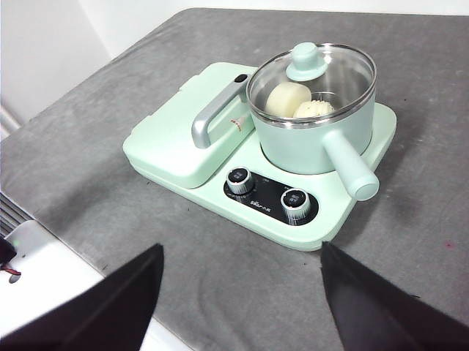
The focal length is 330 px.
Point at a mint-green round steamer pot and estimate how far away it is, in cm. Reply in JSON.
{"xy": [327, 142], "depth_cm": 36.9}
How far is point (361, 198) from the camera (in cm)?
32.9
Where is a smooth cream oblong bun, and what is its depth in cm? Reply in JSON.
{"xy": [287, 95], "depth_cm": 43.1}
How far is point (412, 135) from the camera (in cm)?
49.8
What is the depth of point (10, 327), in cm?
44.3
